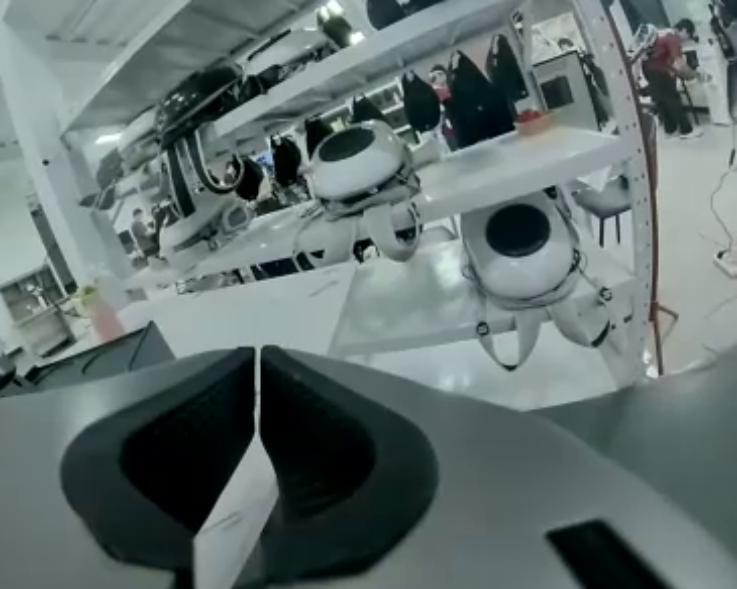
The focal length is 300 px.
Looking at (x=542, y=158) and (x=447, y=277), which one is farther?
(x=447, y=277)

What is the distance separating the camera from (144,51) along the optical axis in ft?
2.01

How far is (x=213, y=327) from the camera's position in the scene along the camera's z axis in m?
0.52

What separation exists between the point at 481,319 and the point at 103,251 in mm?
1574

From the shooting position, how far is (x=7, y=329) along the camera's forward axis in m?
2.40

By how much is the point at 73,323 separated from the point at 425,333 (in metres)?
4.82

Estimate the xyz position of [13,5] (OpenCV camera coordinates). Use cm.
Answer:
(-159.8, -129.0, 33.5)

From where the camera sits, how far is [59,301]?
3.13 metres

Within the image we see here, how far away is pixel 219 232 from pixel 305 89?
733 millimetres

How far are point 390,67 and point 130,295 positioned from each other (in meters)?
1.54

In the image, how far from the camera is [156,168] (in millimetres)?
784

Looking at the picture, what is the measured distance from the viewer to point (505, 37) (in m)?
0.92

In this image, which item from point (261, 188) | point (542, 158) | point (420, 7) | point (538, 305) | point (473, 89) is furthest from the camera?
point (261, 188)

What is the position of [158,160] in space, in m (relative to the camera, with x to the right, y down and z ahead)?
(-0.680, -0.422, 0.776)

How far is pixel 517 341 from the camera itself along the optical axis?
0.87 m

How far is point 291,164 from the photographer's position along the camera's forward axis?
1.31 meters

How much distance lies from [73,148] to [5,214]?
3824 millimetres

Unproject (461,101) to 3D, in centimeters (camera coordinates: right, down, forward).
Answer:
(41.5, -72.1, 109.5)

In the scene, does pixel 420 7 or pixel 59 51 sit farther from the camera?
pixel 59 51

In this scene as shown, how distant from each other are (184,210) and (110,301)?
786mm

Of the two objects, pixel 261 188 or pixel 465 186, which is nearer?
pixel 465 186

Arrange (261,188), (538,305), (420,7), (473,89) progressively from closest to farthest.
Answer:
1. (420,7)
2. (538,305)
3. (473,89)
4. (261,188)

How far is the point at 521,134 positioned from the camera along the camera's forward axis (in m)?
0.99
